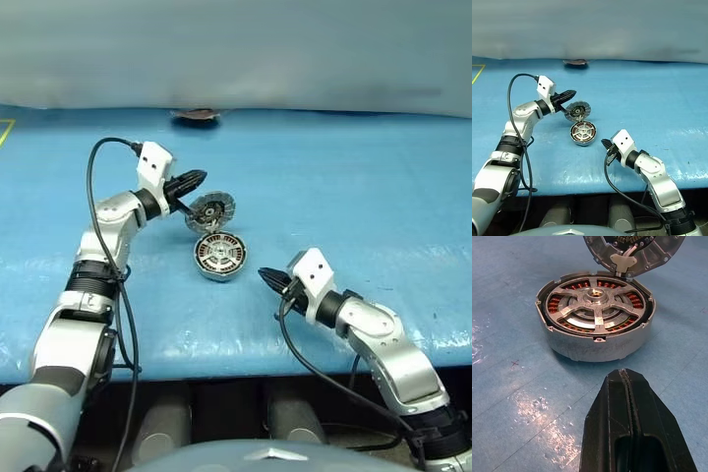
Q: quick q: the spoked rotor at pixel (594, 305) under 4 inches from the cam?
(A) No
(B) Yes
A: A
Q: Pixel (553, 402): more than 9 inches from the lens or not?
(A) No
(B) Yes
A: A
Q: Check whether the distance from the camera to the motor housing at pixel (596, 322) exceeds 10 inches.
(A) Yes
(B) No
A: B
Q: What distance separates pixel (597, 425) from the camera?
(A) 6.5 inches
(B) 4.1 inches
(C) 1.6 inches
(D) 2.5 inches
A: D
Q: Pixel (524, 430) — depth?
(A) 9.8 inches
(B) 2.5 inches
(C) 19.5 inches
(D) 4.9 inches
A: D
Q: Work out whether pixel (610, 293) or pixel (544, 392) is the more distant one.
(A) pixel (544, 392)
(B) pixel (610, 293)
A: B
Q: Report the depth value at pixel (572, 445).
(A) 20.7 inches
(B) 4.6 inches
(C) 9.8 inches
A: B
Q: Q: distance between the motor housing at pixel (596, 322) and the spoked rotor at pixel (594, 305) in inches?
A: 0.8 inches
